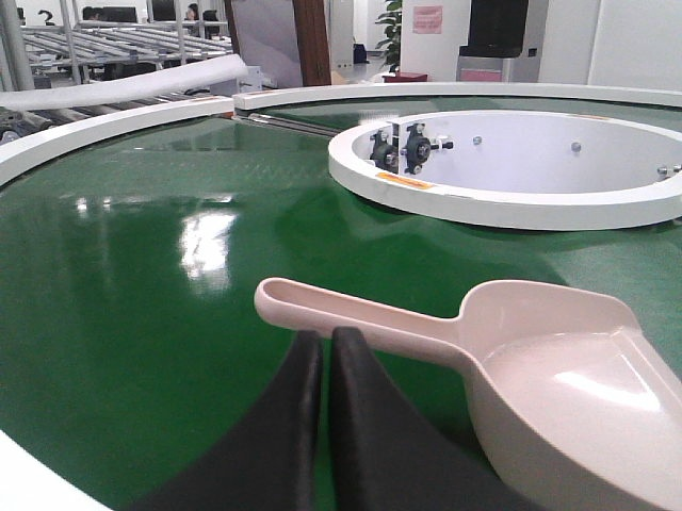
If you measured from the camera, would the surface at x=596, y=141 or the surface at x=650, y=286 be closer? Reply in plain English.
Between the surface at x=596, y=141 and the surface at x=650, y=286, the one closer to the camera is the surface at x=650, y=286.

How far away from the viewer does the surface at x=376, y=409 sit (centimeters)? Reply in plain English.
The range from the camera to the surface at x=376, y=409 is 8.2 cm.

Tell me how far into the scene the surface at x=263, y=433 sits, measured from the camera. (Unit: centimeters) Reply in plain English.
From the lens, the surface at x=263, y=433 is about 7.5 cm away.

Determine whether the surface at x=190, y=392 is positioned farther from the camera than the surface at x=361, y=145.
nope

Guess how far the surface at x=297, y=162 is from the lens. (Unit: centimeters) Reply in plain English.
The camera is separated from the surface at x=297, y=162 by 90.9 cm.

